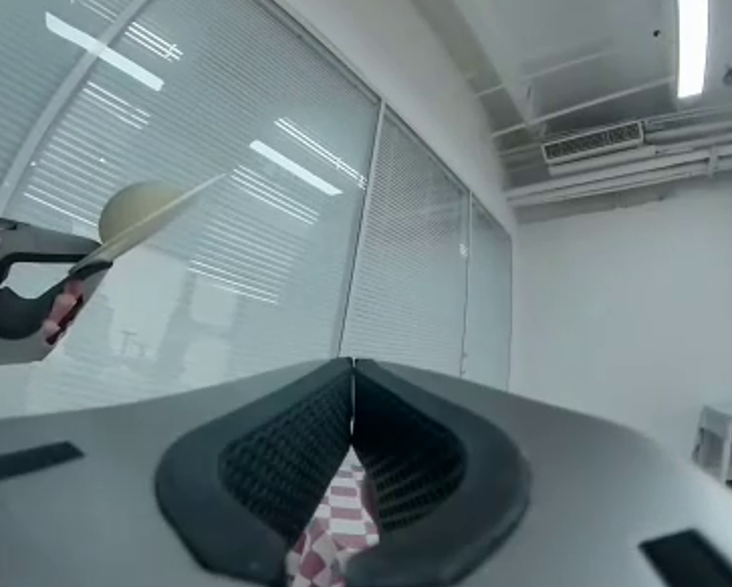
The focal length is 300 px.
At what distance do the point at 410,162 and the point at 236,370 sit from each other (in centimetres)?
133.3

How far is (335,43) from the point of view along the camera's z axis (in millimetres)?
1063

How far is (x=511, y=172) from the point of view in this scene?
9.632 ft

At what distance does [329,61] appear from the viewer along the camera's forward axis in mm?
1099

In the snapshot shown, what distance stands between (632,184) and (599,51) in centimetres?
125.4

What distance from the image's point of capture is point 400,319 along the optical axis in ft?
4.834

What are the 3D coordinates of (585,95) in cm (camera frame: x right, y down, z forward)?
(203.5, -166.3, 200.2)

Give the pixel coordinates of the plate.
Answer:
(152, 212)

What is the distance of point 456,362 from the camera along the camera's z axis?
6.294 ft

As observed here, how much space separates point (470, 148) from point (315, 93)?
1.604 meters

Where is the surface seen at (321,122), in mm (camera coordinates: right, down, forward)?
(-182, -684, 1084)

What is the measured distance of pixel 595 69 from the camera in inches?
67.45

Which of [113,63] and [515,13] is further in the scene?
[515,13]

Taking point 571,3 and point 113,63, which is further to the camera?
point 571,3

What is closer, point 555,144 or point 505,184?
point 555,144

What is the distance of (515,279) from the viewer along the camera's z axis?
294.1 centimetres

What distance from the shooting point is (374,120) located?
1.330m

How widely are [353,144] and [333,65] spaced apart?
1.292 feet
